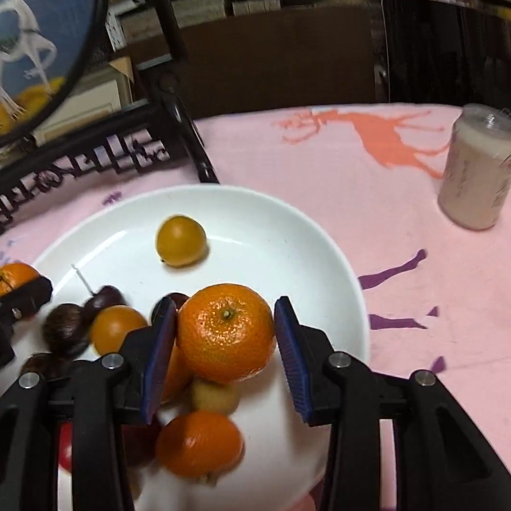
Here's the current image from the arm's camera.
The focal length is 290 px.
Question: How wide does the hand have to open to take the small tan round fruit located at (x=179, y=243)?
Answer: 3.7 cm

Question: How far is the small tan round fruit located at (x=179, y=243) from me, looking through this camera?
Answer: 20.3 cm

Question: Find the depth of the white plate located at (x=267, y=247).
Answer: 20.4 cm

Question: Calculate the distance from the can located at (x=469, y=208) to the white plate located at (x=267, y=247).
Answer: 17.0 cm

